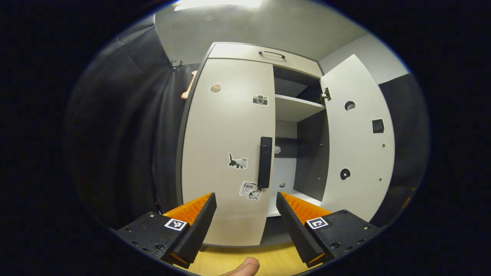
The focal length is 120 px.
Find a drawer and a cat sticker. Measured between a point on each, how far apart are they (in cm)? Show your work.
Drawer: pixel (238, 51), depth: about 36.4 cm
Cat sticker: pixel (236, 163), depth: about 30.8 cm
Gap across the image: about 46.9 cm
Depth gap = 36.4 - 30.8 = 5.6 cm
Straight-line distance = sqrt(gap across the image^2 + depth gap^2) = sqrt(46.9^2 + 5.6^2) = 47.2 cm
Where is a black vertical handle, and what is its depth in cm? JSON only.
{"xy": [266, 140], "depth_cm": 28.6}
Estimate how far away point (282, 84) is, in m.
0.534
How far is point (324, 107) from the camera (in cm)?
40.2
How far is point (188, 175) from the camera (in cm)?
28.6
